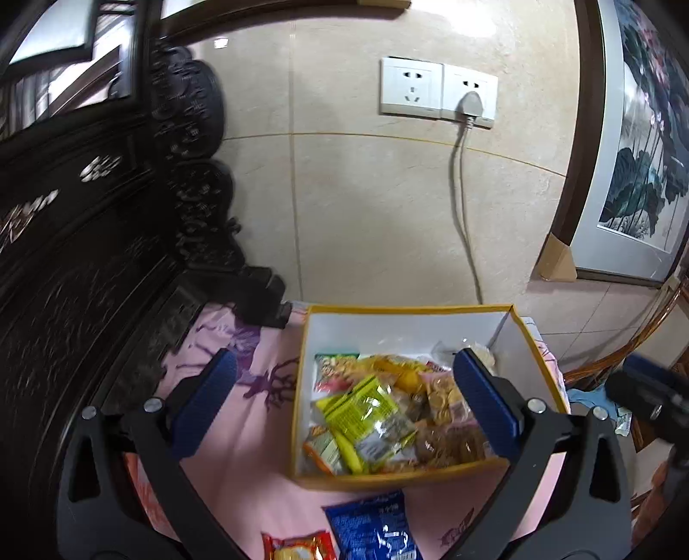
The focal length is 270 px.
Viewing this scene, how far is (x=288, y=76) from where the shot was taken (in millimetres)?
298

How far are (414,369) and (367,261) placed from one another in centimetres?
21.1

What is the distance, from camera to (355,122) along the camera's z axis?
33.5 cm

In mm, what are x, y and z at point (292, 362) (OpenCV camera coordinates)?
(-86, 146, 420)

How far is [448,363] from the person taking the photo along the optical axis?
41.1 cm

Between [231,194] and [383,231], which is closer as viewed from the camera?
[231,194]

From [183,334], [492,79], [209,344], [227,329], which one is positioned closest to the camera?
[492,79]

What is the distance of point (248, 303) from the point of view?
17.51 inches

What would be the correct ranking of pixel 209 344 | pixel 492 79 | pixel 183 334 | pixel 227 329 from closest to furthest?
pixel 492 79, pixel 183 334, pixel 209 344, pixel 227 329

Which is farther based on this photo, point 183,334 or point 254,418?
point 183,334

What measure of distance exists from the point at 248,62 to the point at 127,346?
0.455m

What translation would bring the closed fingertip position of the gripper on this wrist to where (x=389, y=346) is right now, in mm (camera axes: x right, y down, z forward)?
(74, 81, 282)

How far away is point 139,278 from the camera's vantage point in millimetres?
318

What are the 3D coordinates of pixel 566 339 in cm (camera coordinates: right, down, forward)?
(65.2, 18.9, 55.4)

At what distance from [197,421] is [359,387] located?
0.254 m

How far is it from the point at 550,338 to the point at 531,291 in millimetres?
234

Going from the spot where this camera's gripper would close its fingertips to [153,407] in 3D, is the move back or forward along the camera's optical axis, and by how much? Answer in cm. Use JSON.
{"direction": "back", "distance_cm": 7.0}

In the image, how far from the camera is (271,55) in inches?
10.90

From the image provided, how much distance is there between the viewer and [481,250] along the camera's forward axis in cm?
43.3

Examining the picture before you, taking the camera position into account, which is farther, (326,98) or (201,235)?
(201,235)

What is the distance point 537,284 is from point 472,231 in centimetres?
22.4

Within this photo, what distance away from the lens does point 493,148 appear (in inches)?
12.84

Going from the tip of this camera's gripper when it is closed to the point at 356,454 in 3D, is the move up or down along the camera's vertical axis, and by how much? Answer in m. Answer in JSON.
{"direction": "down", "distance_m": 0.183}

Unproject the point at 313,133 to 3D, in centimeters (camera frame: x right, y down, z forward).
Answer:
(-4.4, -20.8, 35.0)

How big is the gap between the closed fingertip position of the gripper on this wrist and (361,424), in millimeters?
205

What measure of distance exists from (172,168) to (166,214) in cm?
7.9

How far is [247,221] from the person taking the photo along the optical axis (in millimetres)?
449
